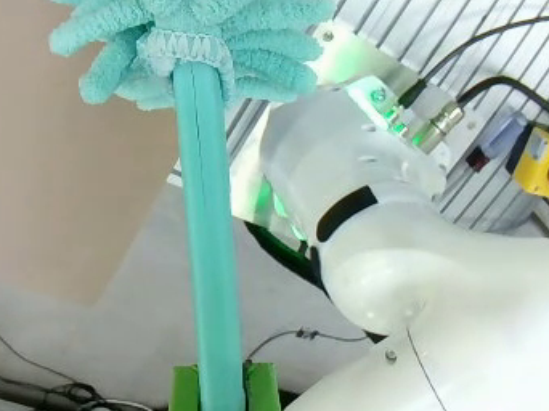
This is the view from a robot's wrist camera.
which of pixel <389, 73> and pixel <349, 387> does the camera see from farther away Between pixel <389, 73> and pixel <349, 387>, the one lying at greater depth is pixel <389, 73>.
Tell me the distance between pixel <16, 310> and pixel <349, 292>. Use cm. The distance of pixel <16, 310> from pixel <349, 292> is about 143.2 cm.
Distance from camera: which is greater, pixel <461, 238> or pixel <16, 310>? Looking at pixel <461, 238> and pixel <16, 310>, the one further back is pixel <16, 310>.
